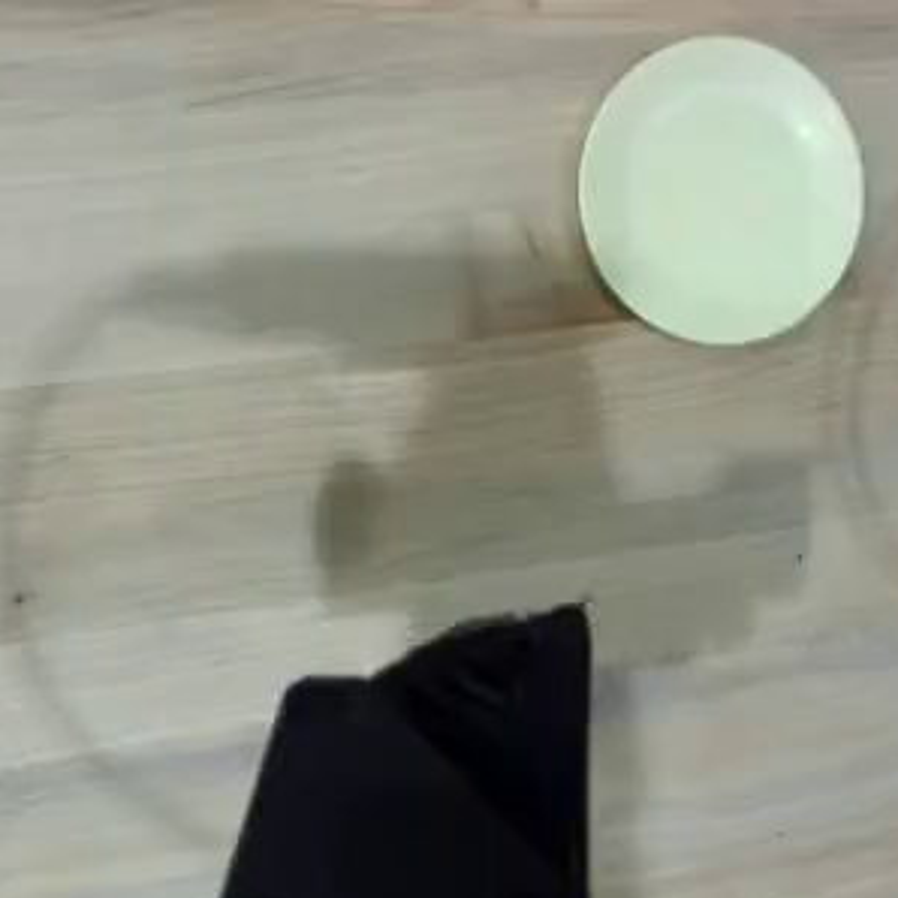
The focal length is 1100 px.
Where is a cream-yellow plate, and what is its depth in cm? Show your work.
Position in the image: (724, 191)
Edges: (580, 191), (863, 191)
Size in pixels = 863 - 580 = 283 px
Real size ≈ 11.3 cm
Depth = focal length * real size / size in pixels = 1100 * 11.3 / 283 = 43.9 cm
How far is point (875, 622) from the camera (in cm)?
47.3
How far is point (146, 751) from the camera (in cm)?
42.1
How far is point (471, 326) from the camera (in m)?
0.421
